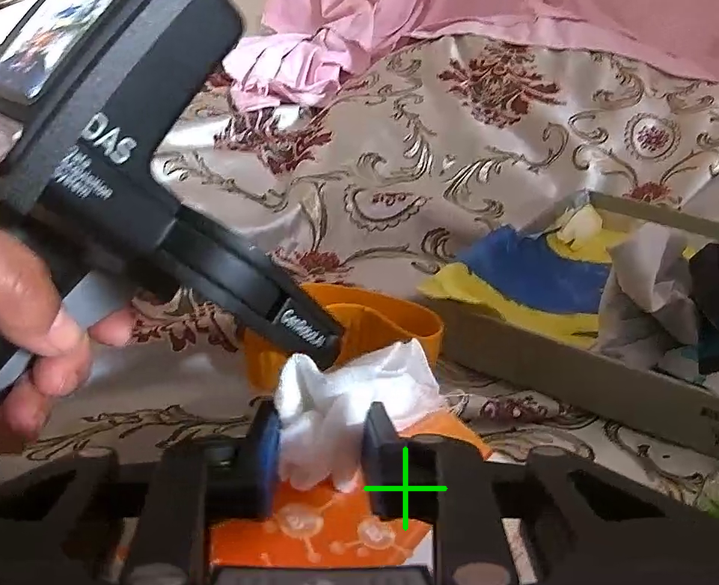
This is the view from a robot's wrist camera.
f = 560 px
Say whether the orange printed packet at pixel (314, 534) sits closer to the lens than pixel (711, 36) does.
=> yep
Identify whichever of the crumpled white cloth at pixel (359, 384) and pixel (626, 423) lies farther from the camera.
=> pixel (626, 423)
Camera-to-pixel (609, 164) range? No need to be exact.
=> 0.50m
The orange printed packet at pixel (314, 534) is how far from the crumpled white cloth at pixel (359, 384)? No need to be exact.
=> 0.04m
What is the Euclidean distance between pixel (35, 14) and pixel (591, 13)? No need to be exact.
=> 0.90m
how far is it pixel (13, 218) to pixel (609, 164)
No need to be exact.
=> 0.52m
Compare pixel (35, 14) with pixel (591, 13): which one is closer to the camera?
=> pixel (35, 14)
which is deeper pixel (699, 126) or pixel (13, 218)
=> pixel (699, 126)
